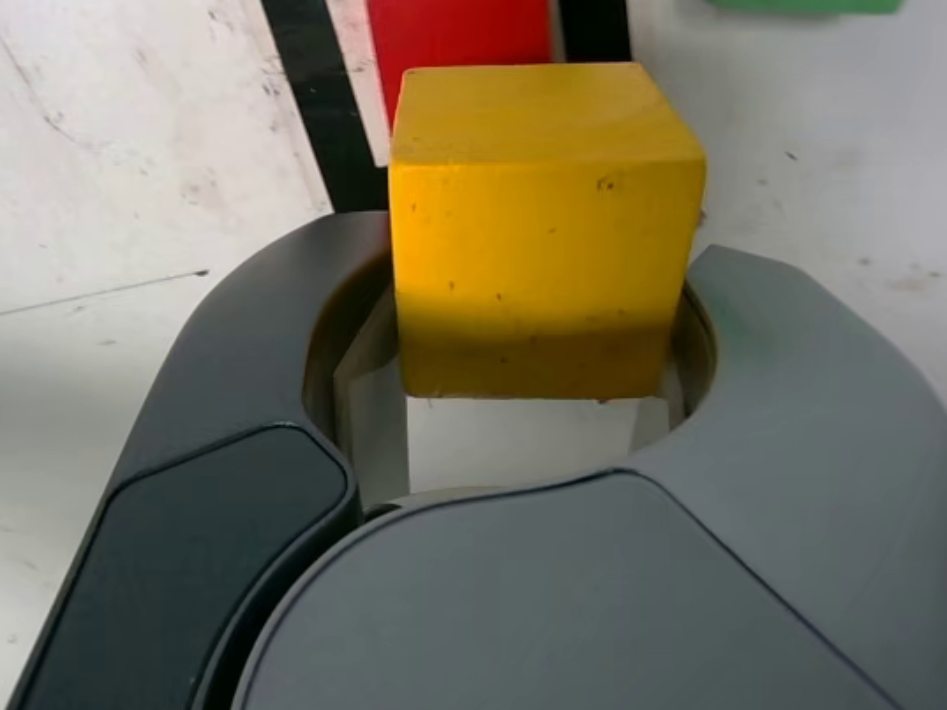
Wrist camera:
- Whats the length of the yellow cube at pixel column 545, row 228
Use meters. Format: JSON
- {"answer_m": 0.054}
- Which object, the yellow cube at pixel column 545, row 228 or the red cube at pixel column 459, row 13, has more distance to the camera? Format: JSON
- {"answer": "red cube"}
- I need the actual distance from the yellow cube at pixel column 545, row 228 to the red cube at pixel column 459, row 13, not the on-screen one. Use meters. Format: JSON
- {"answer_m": 0.089}
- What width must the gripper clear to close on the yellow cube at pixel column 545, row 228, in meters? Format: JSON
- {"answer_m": 0.038}
